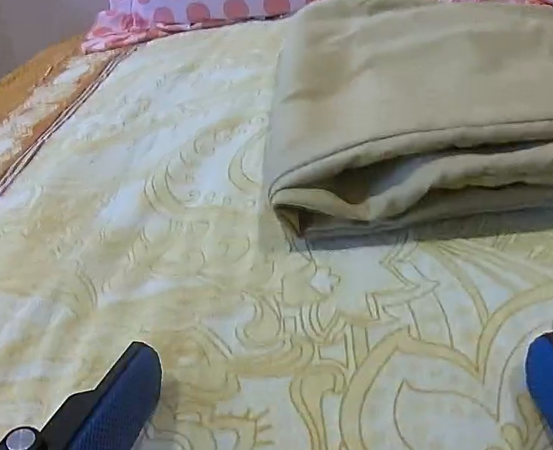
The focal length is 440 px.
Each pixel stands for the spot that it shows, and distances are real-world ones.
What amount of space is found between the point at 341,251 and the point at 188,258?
0.183ft

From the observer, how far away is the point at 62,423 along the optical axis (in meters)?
0.079

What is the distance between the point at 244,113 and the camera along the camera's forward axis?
0.799 feet

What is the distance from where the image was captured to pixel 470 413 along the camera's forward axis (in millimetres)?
99

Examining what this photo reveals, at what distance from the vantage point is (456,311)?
0.125 meters

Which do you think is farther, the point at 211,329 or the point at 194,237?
the point at 194,237

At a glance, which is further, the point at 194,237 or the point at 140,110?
the point at 140,110

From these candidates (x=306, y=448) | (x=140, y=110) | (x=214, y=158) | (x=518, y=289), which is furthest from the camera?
(x=140, y=110)

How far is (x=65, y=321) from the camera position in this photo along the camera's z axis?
14.6 cm

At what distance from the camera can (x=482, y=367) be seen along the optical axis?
109 millimetres

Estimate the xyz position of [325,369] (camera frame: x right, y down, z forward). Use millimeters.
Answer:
(13, 40, 118)

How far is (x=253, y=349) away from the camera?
0.416 ft

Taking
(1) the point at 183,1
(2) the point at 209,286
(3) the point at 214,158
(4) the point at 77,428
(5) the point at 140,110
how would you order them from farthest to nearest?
(1) the point at 183,1 → (5) the point at 140,110 → (3) the point at 214,158 → (2) the point at 209,286 → (4) the point at 77,428

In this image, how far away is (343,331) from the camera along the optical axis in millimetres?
127

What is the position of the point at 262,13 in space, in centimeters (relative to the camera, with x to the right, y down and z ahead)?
(-2.1, -21.9, 42.4)

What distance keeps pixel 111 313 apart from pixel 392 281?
9.7cm

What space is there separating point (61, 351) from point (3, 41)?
66.0 cm

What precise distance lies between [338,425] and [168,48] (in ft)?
1.174

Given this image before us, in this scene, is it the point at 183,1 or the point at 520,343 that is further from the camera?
the point at 183,1

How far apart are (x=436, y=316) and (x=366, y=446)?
0.152 ft

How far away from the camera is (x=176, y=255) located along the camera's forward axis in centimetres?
16.2

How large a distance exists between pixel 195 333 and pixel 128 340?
24 millimetres

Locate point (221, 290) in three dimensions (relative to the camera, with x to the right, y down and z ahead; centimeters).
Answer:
(-1.8, 2.2, 14.6)
